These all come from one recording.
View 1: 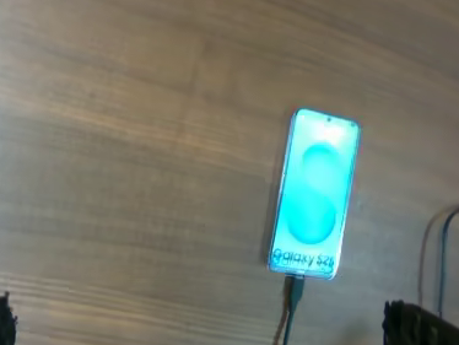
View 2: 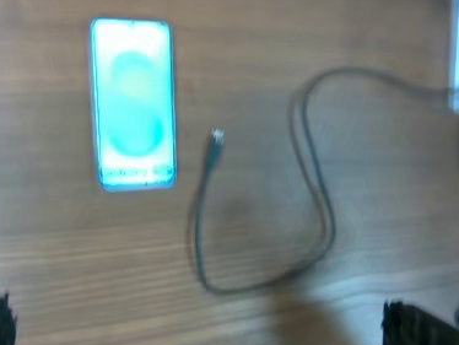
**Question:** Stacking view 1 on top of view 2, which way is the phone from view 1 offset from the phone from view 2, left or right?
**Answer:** Right.

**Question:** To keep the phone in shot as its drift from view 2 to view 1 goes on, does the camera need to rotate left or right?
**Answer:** Right.

